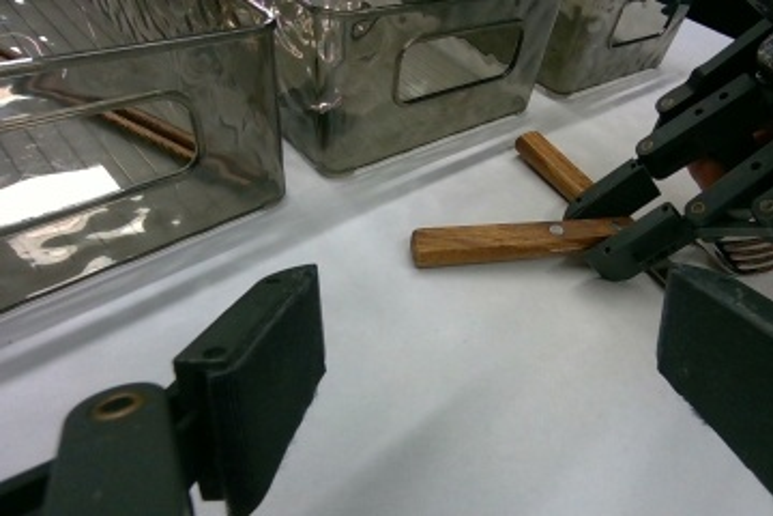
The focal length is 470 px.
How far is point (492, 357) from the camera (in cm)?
17.1
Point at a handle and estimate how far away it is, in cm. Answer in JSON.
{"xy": [494, 241], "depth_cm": 19.4}
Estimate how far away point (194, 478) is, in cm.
6.6
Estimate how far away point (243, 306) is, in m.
0.08
